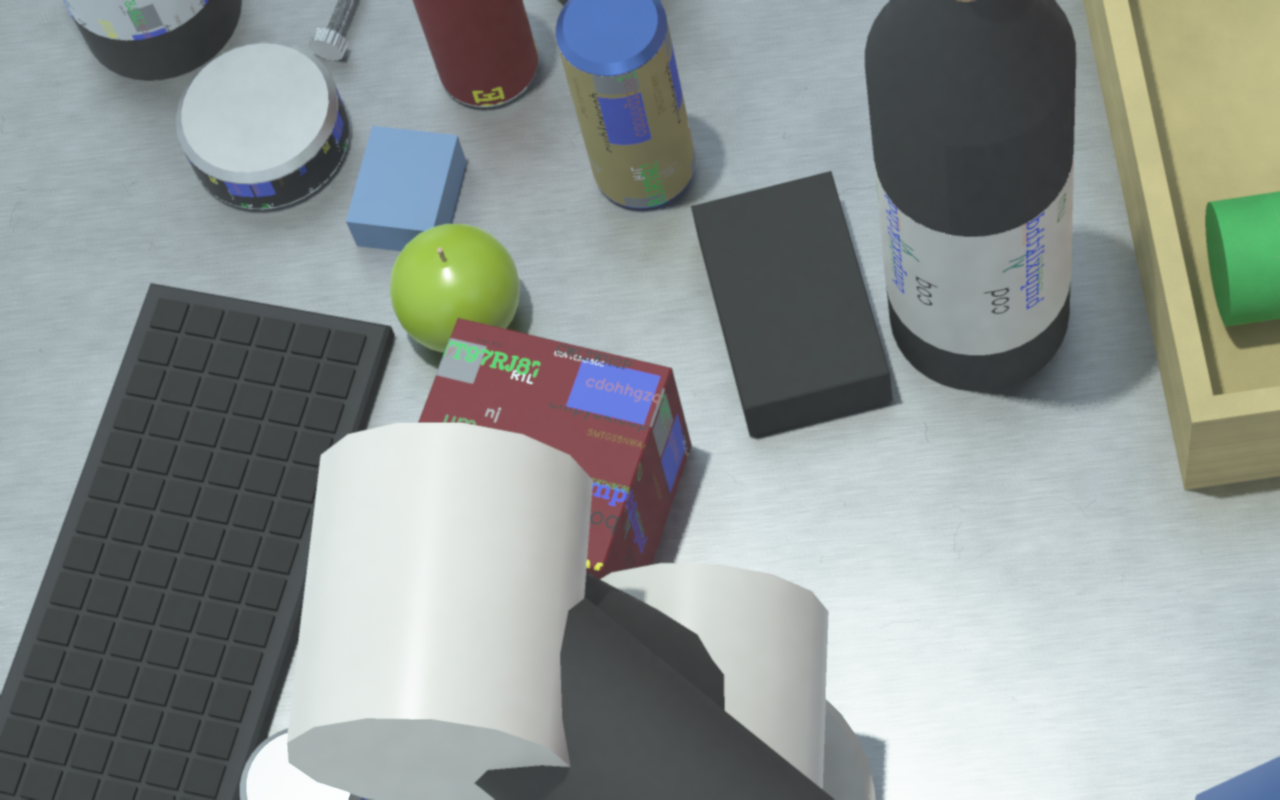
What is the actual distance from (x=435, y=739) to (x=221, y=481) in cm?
39.4

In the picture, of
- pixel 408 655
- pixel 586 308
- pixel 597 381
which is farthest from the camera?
pixel 586 308

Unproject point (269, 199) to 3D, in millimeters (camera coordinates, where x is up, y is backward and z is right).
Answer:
(103, -1452, -190)

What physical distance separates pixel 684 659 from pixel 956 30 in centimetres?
27.3

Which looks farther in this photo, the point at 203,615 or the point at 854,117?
the point at 854,117

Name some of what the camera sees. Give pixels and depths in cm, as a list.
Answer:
- keyboard [184, 552]: 136.7 cm
- block [404, 186]: 143.0 cm

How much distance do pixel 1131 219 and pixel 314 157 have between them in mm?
411

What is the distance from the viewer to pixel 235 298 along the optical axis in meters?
1.430

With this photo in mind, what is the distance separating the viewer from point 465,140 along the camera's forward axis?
1.468 metres

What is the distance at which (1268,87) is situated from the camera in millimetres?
1419

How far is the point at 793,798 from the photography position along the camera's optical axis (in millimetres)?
1058

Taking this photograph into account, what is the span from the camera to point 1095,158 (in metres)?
1.417

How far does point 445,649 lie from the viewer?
1.010 metres

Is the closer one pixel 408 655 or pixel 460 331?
pixel 408 655

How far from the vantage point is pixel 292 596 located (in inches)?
53.26

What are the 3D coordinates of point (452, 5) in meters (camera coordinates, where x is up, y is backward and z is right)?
(0.193, -1.386, -0.092)

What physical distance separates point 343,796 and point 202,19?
1.594 ft

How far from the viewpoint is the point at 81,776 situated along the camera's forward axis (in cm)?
132.3
